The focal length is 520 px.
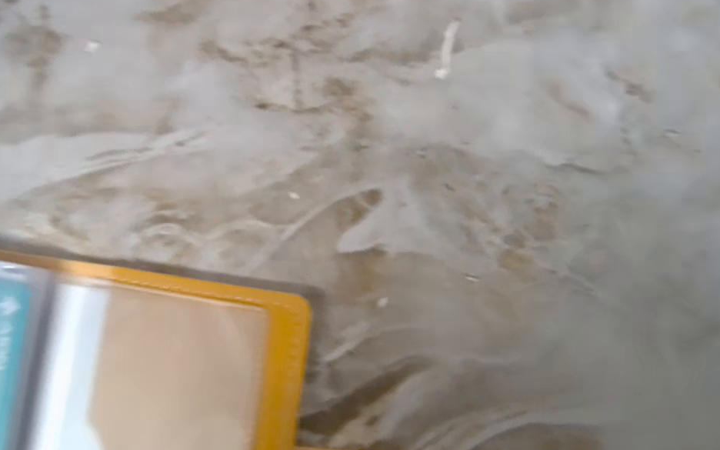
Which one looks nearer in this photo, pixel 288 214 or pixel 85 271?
pixel 85 271

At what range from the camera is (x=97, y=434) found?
0.419 feet

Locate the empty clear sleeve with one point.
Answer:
[173,428]

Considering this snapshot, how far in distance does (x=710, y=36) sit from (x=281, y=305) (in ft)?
0.518

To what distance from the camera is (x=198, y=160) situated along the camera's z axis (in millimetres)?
154

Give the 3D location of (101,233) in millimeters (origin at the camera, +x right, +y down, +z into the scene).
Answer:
(-77, 2, 145)

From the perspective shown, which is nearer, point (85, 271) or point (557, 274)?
point (85, 271)

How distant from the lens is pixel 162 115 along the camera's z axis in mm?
155

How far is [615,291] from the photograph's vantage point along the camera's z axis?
16.9 cm

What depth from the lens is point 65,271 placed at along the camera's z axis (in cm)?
13.5

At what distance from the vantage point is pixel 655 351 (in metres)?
0.168

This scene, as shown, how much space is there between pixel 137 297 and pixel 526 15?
5.71 inches

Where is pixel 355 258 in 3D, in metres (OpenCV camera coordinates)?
(-0.002, 0.010, 0.157)

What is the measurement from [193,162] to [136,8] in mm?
50

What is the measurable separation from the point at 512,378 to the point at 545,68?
0.091 metres

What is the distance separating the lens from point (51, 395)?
0.417 ft

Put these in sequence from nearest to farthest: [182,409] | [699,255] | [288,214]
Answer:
[182,409]
[288,214]
[699,255]

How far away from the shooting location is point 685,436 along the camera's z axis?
16.5 centimetres
